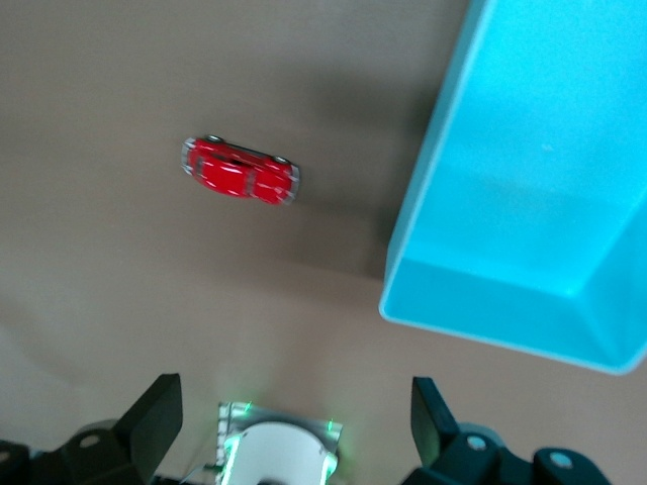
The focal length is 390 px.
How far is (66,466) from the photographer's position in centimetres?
9.7

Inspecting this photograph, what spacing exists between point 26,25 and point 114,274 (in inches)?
10.90

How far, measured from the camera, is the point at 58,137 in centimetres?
40.9

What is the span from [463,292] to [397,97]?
0.207m

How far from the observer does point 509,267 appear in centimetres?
43.1

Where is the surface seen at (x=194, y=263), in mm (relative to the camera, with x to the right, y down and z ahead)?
(-160, 23, 475)

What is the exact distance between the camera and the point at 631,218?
385mm

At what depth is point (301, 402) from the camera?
1.923 ft

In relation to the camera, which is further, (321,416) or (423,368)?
(321,416)

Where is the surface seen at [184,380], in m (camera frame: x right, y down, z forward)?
(-0.214, 0.206, 0.589)

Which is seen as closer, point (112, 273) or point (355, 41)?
point (355, 41)

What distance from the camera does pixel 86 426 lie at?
2.226ft

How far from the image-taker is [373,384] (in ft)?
1.801

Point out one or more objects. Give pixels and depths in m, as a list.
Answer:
- toy [241,171]: 0.370 m
- box [526,192]: 0.387 m

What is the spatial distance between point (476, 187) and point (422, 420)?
31.0cm

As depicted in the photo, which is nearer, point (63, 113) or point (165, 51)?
point (165, 51)

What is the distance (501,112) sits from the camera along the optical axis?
353mm

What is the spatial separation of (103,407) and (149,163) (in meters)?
0.467
